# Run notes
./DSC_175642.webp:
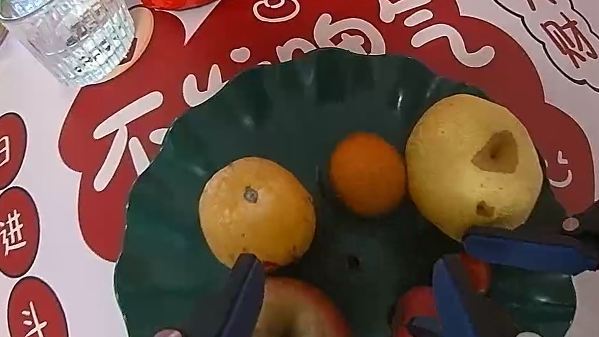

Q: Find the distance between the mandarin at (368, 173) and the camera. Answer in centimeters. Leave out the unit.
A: 17.9
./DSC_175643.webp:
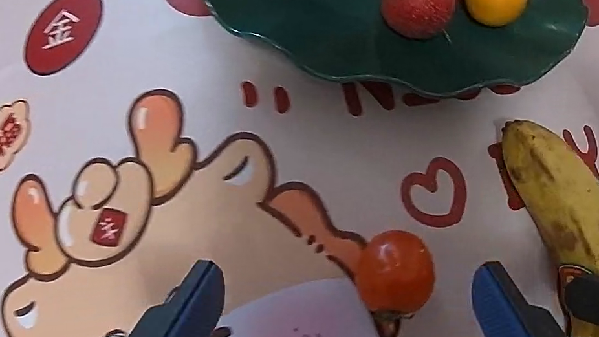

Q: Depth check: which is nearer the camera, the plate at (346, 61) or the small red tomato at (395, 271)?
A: small red tomato
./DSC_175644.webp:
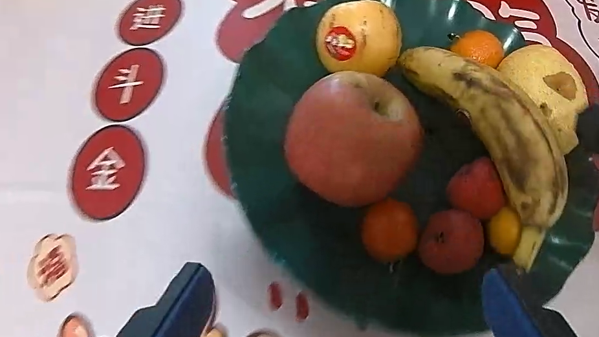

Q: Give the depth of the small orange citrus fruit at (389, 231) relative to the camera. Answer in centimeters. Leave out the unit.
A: 19.2
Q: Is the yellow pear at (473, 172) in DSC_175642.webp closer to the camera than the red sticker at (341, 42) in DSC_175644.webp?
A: yes
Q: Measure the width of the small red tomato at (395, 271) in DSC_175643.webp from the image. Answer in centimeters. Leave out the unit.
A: 2.8
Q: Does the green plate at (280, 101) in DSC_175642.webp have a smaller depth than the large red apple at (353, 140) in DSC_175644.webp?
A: no
